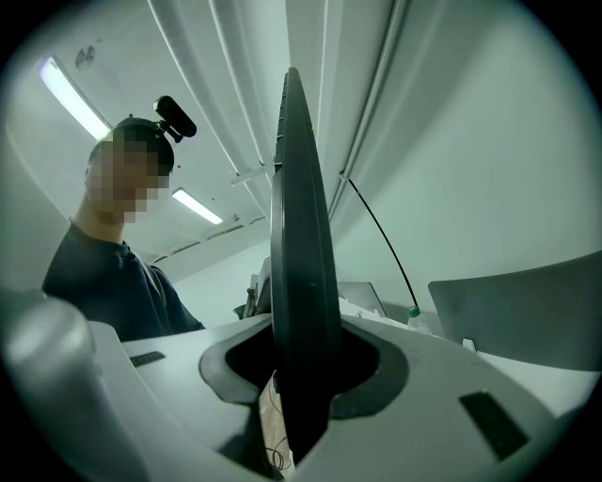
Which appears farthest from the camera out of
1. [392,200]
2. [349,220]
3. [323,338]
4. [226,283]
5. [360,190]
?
[226,283]

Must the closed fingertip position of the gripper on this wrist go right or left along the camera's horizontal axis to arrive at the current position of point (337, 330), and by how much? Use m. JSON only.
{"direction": "right", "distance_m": 0.027}

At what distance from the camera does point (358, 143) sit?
0.706 metres

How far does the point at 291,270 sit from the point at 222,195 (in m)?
2.479

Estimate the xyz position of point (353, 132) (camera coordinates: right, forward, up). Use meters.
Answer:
(0.310, 0.672, 0.629)

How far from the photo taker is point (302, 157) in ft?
0.336

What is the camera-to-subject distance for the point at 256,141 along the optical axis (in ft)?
2.527

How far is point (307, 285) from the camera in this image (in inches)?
2.84

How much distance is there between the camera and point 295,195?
0.090 meters

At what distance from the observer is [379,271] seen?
3.321 feet

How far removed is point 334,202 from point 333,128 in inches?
32.28

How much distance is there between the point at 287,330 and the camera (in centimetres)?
6.4

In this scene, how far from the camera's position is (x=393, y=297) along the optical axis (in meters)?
0.902

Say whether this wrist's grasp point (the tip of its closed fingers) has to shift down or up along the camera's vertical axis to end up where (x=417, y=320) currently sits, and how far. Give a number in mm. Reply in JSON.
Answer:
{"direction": "down", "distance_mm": 181}

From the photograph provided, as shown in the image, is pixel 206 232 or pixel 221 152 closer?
pixel 221 152

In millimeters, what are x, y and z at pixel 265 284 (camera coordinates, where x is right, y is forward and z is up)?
(-32, 131, -42)

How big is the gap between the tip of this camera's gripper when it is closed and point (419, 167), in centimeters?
69.9

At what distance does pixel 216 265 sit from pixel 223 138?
252.1 cm

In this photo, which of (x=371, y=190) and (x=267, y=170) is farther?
(x=267, y=170)

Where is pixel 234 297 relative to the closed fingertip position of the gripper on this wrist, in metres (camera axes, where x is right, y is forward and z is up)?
(-1.183, 2.287, -0.970)

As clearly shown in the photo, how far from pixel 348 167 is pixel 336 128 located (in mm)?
333

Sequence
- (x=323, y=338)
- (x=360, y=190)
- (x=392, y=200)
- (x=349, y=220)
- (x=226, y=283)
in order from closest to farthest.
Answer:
(x=323, y=338), (x=392, y=200), (x=360, y=190), (x=349, y=220), (x=226, y=283)

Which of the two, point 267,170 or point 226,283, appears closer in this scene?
point 267,170

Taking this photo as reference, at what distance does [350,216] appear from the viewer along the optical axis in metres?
1.228

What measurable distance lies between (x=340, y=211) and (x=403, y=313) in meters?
1.044

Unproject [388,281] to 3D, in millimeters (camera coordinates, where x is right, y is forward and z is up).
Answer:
(653, 929, -298)

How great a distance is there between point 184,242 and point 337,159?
3.243 m
